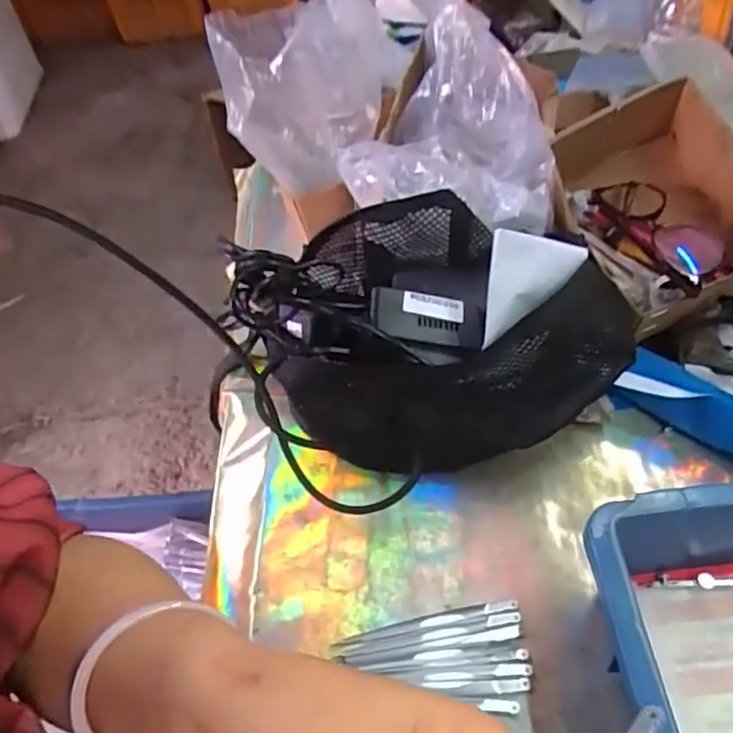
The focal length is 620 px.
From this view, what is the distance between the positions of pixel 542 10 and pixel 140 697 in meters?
1.840

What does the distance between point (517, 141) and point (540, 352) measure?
6.47 inches

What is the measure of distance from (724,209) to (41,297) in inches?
66.77

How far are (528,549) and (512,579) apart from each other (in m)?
0.022

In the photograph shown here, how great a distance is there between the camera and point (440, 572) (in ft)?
1.211

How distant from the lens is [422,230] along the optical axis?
0.452 meters

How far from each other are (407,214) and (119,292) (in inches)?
53.32

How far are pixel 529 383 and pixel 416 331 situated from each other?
0.261ft

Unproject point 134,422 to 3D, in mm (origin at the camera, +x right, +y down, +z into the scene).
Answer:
(-444, 114, 1262)

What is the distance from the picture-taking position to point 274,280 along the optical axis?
0.424 m

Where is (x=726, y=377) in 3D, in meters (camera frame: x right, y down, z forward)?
(0.264, 0.008, 0.432)

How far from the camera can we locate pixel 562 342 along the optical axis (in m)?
0.376

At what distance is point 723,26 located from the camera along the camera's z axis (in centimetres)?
113.7

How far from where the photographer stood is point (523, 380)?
1.268 feet

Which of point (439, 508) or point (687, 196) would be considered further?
point (687, 196)

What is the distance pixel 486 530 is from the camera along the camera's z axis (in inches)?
15.18

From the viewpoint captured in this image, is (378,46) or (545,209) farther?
(378,46)

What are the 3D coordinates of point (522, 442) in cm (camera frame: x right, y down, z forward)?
(10.0, 4.9, 38.5)

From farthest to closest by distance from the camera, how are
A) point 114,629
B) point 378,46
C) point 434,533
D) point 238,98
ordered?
point 378,46 → point 238,98 → point 434,533 → point 114,629

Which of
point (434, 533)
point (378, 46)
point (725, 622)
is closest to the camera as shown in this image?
point (725, 622)

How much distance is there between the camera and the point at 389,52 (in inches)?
25.90

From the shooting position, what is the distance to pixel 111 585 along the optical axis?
0.283 m

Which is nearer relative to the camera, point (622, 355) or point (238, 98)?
point (622, 355)
